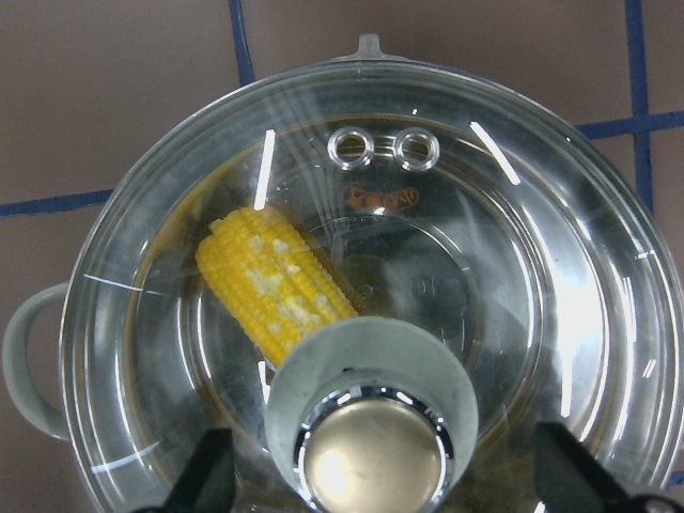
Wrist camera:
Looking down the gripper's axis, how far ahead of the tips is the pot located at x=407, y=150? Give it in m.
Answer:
0.063 metres
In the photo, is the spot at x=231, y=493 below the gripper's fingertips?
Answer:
Yes
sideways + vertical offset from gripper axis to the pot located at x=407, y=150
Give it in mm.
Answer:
Right by 15 millimetres and up by 97 millimetres
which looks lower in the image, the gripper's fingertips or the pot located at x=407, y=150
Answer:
The gripper's fingertips
